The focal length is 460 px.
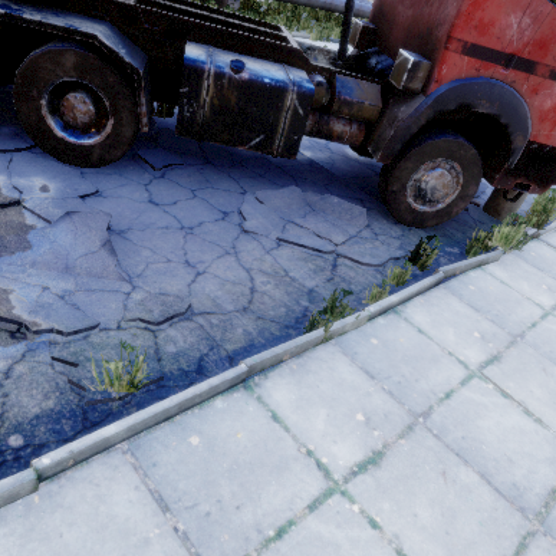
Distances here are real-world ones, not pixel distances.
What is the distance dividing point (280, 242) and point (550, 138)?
3574mm

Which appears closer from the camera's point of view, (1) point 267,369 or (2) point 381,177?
(1) point 267,369

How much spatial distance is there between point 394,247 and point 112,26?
4.09 metres

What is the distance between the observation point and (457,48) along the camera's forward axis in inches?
197

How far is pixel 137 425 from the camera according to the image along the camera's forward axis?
2.79 m

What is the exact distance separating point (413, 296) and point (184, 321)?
2532 mm

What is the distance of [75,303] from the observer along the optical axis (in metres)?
3.65

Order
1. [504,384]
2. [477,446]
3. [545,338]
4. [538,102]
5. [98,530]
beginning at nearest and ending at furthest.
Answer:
[98,530]
[477,446]
[504,384]
[545,338]
[538,102]

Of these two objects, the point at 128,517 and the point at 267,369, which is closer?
the point at 128,517

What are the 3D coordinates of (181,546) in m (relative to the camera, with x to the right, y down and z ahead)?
(-0.52, 1.45, 2.40)

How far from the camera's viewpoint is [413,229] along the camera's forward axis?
6481 mm

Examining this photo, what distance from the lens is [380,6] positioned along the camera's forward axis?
6.89m

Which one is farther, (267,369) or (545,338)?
(545,338)

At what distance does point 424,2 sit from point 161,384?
17.2 feet

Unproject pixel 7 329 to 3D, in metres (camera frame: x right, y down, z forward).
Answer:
(-1.95, 0.38, 3.27)

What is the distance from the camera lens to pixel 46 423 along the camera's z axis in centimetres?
277

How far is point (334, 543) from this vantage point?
2622mm

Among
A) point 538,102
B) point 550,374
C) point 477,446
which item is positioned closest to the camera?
point 477,446

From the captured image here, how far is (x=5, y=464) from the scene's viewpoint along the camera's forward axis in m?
2.50

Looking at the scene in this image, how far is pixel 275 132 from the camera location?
16.9 feet

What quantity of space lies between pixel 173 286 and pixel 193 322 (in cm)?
49

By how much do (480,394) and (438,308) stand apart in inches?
46.9

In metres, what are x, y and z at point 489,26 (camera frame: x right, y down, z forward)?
(2.17, -2.57, 4.91)
